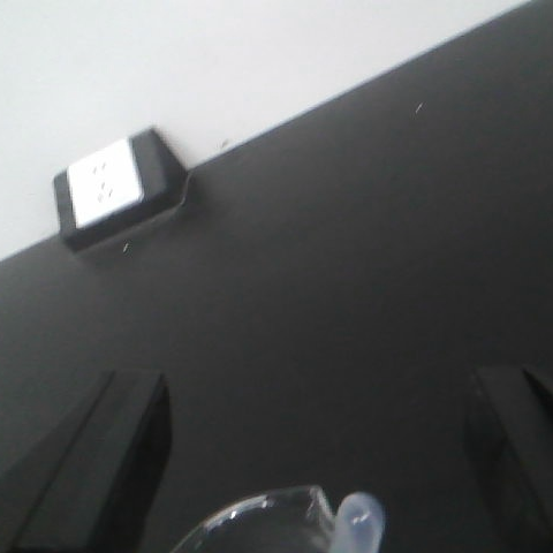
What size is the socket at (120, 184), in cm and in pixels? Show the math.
True size: about 14.5 cm
Opposite edges: (59, 213), (176, 159)
Size in the image = sqrt((176 - 59)^2 + (213 - 159)^2) = 129 px
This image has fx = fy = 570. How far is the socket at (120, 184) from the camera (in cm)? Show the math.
Distance from the camera = focal length * true size / size in the image = 570 * 14.5 / 129 = 64.1 cm
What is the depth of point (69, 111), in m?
0.634
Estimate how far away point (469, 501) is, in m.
0.245
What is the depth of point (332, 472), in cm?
28.7
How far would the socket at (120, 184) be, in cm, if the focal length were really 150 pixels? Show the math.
Distance from the camera = focal length * true size / size in the image = 150 * 14.5 / 129 = 16.9 cm
